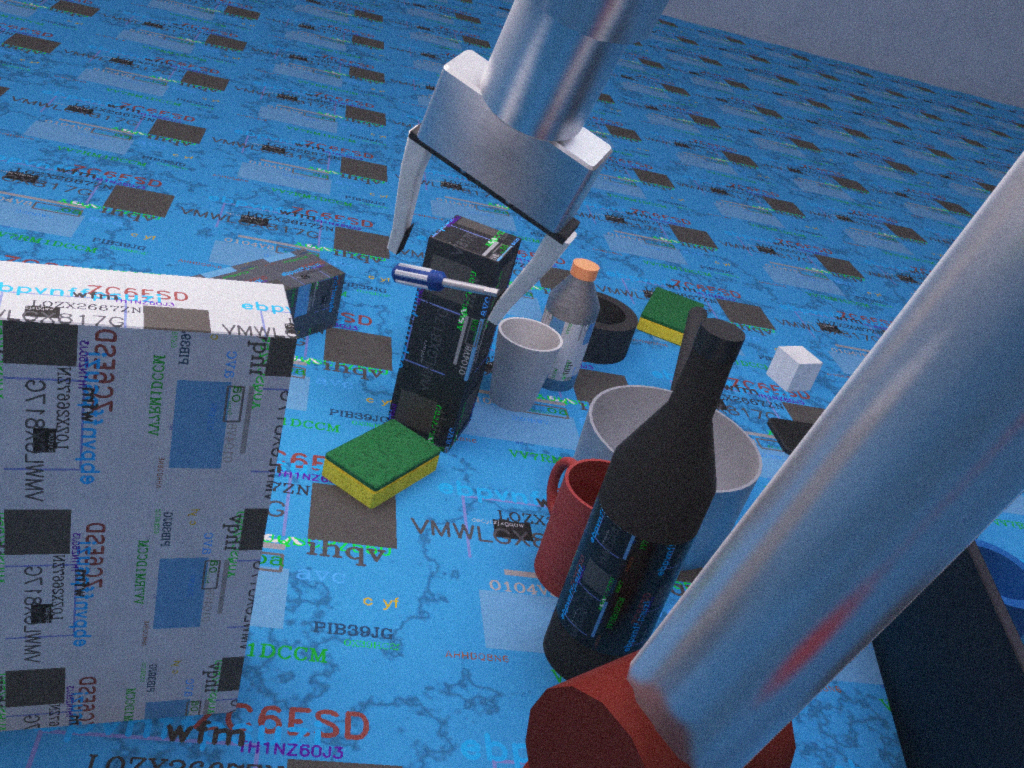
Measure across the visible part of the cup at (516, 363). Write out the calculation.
True size ≈ 10.2 cm
Opposite edges: (496, 404), (537, 321)
Size in pixels = √((537 − 496)² + (404 − 321)²) = 93 px
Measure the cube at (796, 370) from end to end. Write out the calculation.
True size ≈ 5.9 cm
Opposite edges: (773, 358), (814, 379)
Size in pixels = √((814 − 773)² + (379 − 358)²) = 46 px
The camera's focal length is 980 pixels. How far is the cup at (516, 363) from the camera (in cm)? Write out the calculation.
Depth = focal length × true size / size in pixels = 980 × 10.2 / 93 = 107.5 cm
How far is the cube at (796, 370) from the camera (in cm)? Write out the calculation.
Depth = focal length × true size / size in pixels = 980 × 5.9 / 46 = 125.7 cm
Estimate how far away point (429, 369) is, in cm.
92.7
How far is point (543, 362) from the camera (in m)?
1.027
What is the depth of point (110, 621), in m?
0.573
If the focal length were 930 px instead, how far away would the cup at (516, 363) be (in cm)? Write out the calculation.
Depth = focal length × true size / size in pixels = 930 × 10.2 / 93 = 102.0 cm
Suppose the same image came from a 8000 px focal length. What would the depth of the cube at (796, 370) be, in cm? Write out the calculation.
Depth = focal length × true size / size in pixels = 8000 × 5.9 / 46 = 1026.1 cm
